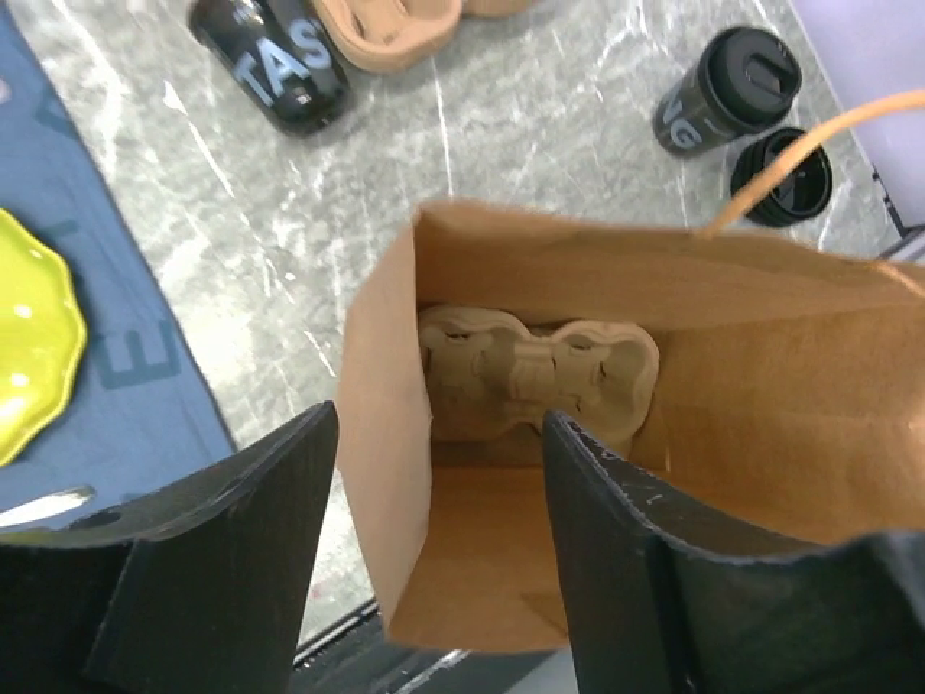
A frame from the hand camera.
To get the lidded coffee cup located at (x=730, y=93) over to the toppled cup located at (x=288, y=65), would it have to go right or left in the image?
Left.
After the gripper moves 20 centimetres in its pointing direction, are the fingertips short of the point level with the toppled cup located at (x=288, y=65)? Yes or no?
Yes.
